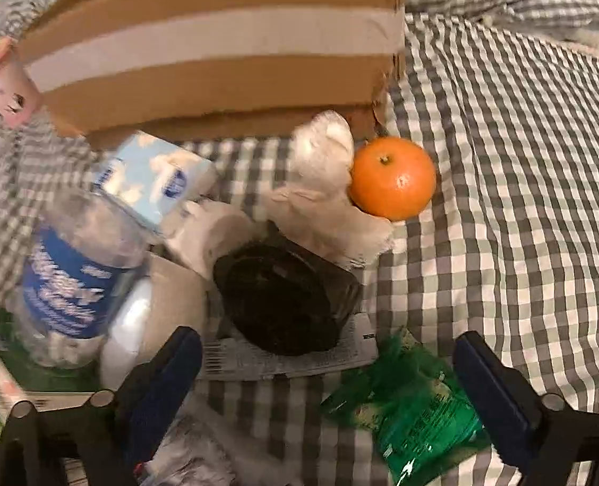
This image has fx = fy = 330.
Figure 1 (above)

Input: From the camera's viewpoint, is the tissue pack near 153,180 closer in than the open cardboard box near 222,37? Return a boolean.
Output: False
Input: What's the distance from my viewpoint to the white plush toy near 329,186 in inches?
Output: 7.2 in.
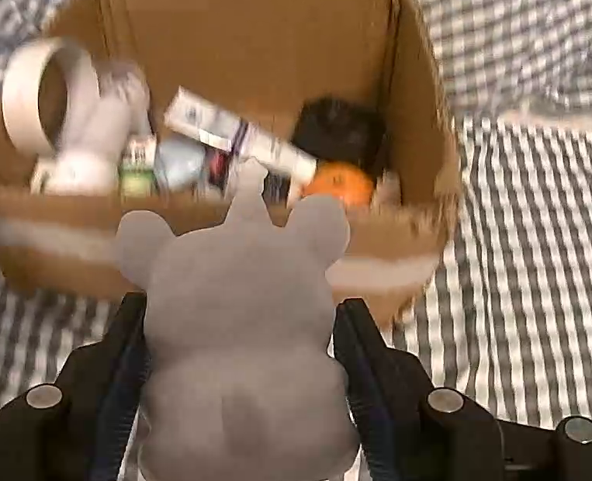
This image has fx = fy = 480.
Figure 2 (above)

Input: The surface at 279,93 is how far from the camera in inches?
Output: 15.3 in.
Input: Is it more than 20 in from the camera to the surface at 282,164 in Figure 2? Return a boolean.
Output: False
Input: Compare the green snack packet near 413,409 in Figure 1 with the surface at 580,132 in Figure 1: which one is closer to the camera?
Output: The green snack packet near 413,409 in Figure 1.
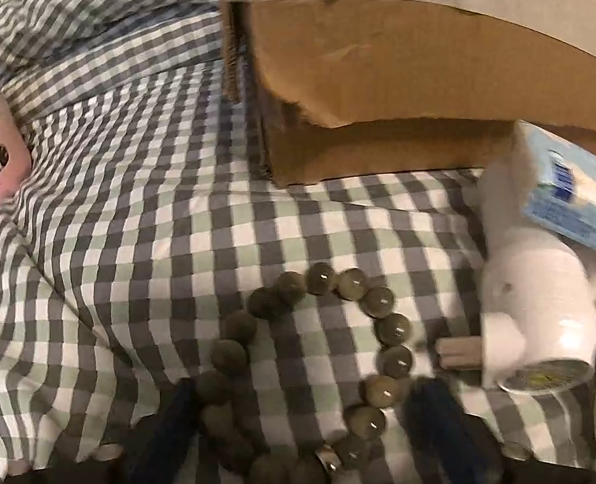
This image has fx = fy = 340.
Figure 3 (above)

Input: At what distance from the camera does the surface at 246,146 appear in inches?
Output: 7.7 in.
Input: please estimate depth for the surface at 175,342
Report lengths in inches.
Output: 4.6 in.
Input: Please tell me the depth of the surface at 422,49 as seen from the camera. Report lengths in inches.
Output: 4.2 in.
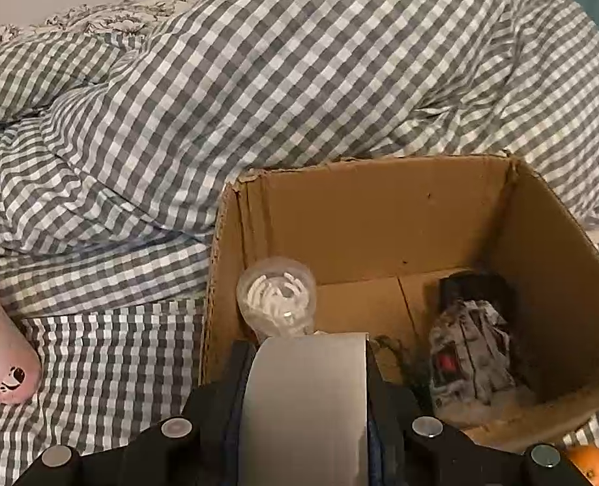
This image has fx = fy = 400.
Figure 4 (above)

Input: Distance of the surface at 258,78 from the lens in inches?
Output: 11.6 in.
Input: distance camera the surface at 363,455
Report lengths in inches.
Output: 3.2 in.
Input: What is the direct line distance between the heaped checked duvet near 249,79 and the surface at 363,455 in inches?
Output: 11.1 in.
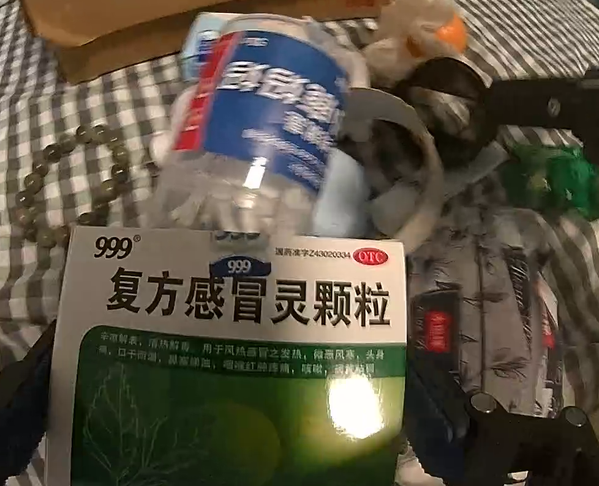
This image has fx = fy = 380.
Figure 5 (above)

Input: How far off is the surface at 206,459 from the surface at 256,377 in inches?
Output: 0.9 in.
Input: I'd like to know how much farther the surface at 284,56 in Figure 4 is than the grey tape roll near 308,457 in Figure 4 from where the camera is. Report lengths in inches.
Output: 8.3 in.
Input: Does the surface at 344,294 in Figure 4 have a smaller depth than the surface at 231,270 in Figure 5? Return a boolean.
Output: False
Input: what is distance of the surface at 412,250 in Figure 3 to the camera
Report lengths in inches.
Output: 5.2 in.
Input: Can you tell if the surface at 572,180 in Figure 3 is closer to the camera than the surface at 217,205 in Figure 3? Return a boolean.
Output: True
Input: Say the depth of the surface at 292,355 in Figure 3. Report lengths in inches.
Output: 4.4 in.
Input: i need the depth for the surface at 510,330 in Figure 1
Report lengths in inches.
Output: 6.2 in.
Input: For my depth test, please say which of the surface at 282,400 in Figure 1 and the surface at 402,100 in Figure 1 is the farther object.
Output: The surface at 402,100 in Figure 1.
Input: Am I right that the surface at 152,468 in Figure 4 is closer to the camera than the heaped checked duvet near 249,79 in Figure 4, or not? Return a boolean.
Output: True
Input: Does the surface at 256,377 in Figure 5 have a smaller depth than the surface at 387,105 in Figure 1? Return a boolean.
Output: True
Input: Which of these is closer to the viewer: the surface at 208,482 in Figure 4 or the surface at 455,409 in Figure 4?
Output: The surface at 208,482 in Figure 4.
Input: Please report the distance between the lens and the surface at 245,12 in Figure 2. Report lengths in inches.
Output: 13.0 in.
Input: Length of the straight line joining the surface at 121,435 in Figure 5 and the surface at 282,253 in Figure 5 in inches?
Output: 2.4 in.
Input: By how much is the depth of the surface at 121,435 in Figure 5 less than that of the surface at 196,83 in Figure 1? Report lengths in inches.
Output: 3.9 in.
